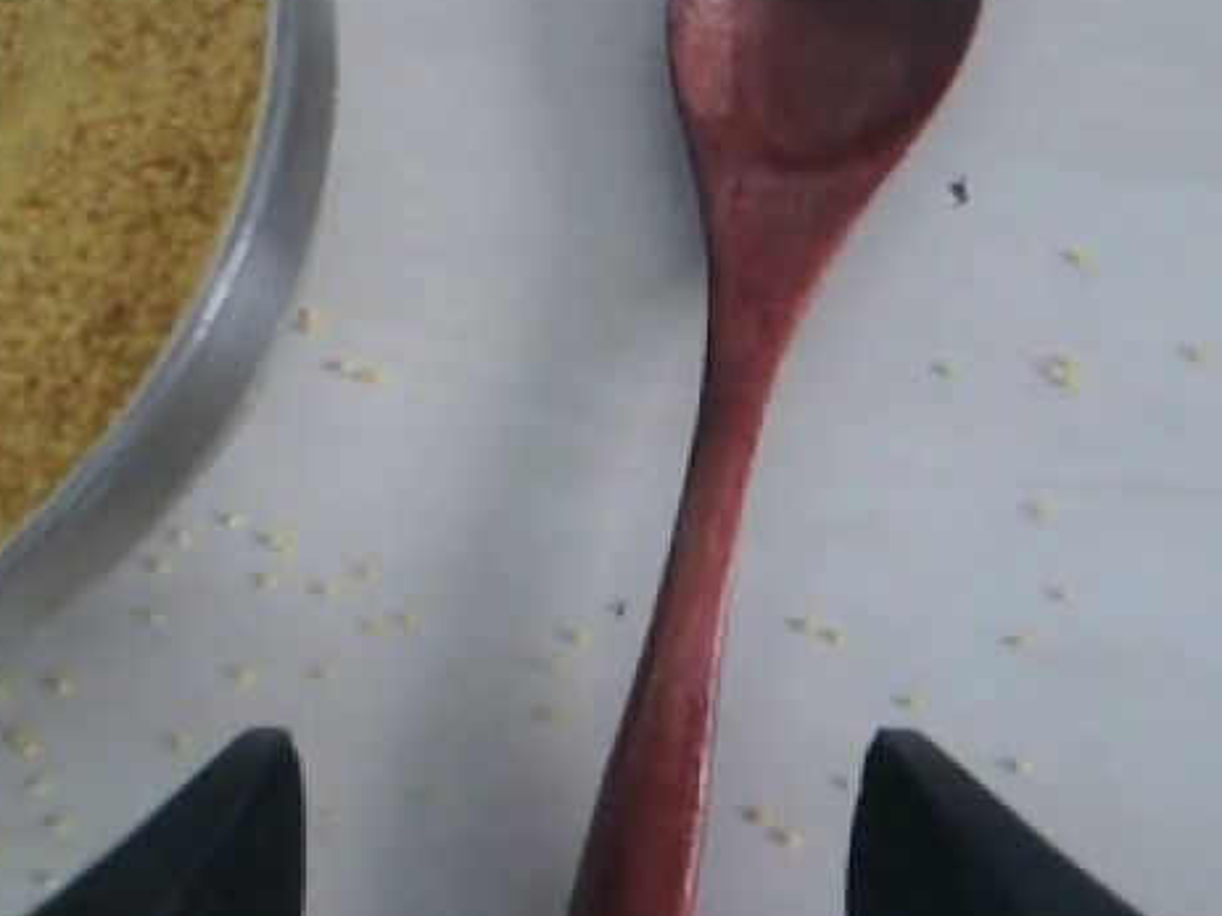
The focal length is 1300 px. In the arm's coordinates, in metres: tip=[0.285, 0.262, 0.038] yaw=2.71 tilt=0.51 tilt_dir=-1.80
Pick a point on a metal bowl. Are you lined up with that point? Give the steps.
Metal bowl: pixel (167, 431)
Spot straight below the gripper: (611, 782)
Error right in the image ≈ -0.036 m
Error up in the image ≈ 0.034 m
Image right, in the arm's axes = (cos(yaw), sin(yaw)) = (cos(2.71), sin(2.71)) = (-0.908, 0.418)
Image up, in the arm's axes = (-sin(yaw), cos(yaw)) = (-0.418, -0.908)
Move = error right × image right + error up × image up = -0.036 × (-0.908, 0.418) + 0.034 × (-0.418, -0.908) = (0.018, -0.046) m
Target = tip + move = (0.285, 0.262) + (0.018, -0.046) = (0.303, 0.216) m
Length of the move = √(0.018² + (-0.046)²) = 0.049 m
Lined up (within 0.02 m)? 0.049 ≥ 0.02, so no
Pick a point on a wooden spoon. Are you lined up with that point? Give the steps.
Wooden spoon: pixel (824, 14)
Spot straight below the gripper: (611, 782)
Error right in the image ≈ 0.026 m
Error up in the image ≈ 0.100 m
Image right, in the arm's axes = (cos(yaw), sin(yaw)) = (cos(2.71), sin(2.71)) = (-0.908, 0.418)
Image up, in the arm's axes = (-sin(yaw), cos(yaw)) = (-0.418, -0.908)
Move = error right × image right + error up × image up = 0.026 × (-0.908, 0.418) + 0.100 × (-0.418, -0.908) = (-0.065, -0.080) m
Target = tip + move = (0.285, 0.262) + (-0.065, -0.080) = (0.220, 0.182) m
Length of the move = √((-0.065)² + (-0.080)²) = 0.103 m
Lined up (within 0.02 m)? 0.103 ≥ 0.02, so no
